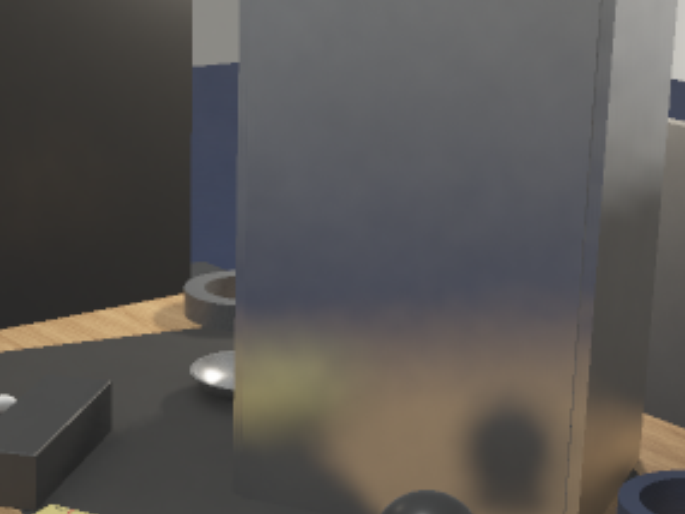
distance from camera to the block seen at <37, 443> in centimeters? Number only.
112.5
Between the spot at <94, 166> and the spot at <621, 6>, which is further from where the shot was taken?
spot at <94, 166>
Give me the depth of the spot at <366, 46>. [centimeters] Number only.
103.7
Please report the distance between the lens and the spot at <558, 390>. [centimeters] Number only.
104.3
